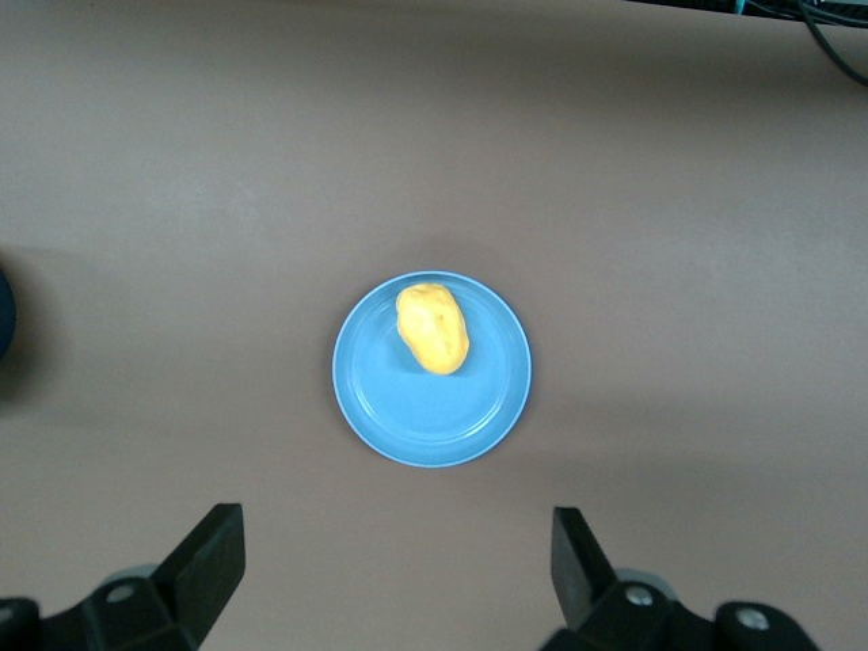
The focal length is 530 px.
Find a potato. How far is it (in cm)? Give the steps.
Pixel: (431, 328)
Opposite edges: (412, 286), (454, 371)
Span in pixels = √((454 − 412)² + (371 − 286)²) = 95 px
True span ≈ 9.0 cm
Depth = focal length × true span / span in pixels = 530 × 9.0 / 95 = 50.2 cm
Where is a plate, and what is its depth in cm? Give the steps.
Pixel: (423, 419)
Opposite edges: (332, 369), (530, 369)
Span in pixels = 530 − 332 = 198 px
True span ≈ 20.1 cm
Depth = focal length × true span / span in pixels = 530 × 20.1 / 198 = 53.8 cm
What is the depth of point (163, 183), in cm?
54.2
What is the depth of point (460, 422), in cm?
54.3
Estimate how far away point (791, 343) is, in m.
0.55
